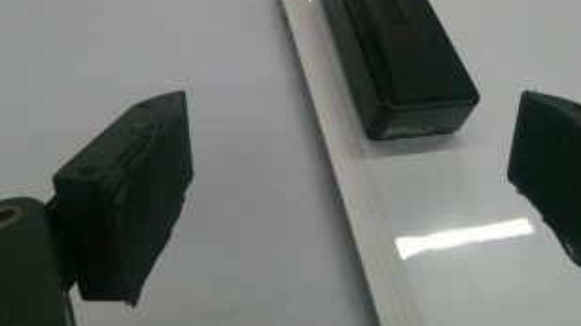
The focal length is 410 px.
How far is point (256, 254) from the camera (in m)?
0.167
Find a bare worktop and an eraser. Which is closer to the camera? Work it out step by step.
Bare worktop: pixel (97, 23), depth ~ 23.4 cm
Eraser: pixel (394, 36), depth ~ 20.2 cm
Comparison: 20.2 < 23.4
Closer to the camera: eraser
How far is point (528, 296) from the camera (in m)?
0.166
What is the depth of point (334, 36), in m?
0.239
